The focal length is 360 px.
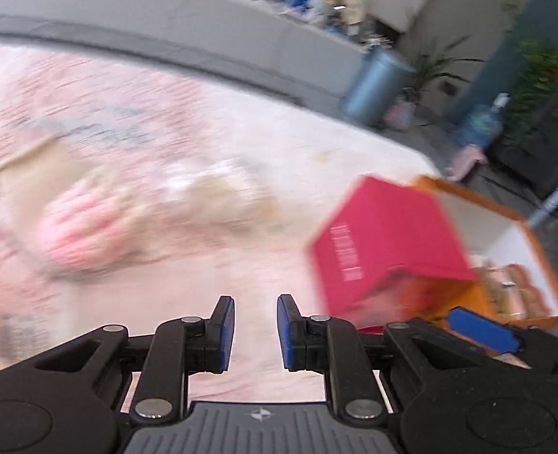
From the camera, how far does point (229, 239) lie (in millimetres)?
370

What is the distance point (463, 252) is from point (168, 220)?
310 millimetres

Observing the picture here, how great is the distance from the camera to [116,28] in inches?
53.59

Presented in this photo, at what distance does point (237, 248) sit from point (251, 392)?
0.493 feet

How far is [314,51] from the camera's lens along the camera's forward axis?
166.6cm

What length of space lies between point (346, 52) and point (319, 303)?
1681 mm

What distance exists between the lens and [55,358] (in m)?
0.07

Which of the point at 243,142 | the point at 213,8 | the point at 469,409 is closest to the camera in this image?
the point at 469,409

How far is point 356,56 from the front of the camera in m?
1.72

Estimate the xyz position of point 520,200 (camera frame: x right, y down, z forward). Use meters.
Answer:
(2.060, -0.209, 2.533)

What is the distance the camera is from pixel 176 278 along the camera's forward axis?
31.3cm

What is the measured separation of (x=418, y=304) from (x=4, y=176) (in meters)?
0.43

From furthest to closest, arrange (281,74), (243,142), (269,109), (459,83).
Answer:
(459,83) > (281,74) > (269,109) > (243,142)

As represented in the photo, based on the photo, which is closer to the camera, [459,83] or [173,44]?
[173,44]

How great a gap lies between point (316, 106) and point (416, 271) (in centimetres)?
156.1

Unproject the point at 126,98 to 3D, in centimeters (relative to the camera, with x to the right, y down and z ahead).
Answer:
(-20.8, -17.6, 43.6)

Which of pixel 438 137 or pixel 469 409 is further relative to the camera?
pixel 438 137

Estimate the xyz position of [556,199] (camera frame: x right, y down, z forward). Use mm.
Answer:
(2907, -260, 2892)

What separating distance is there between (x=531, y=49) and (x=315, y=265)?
2.69 metres

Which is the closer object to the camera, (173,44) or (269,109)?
(269,109)

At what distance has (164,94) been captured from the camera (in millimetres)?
481

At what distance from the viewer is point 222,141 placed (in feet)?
1.55

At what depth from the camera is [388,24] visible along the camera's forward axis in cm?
183.1
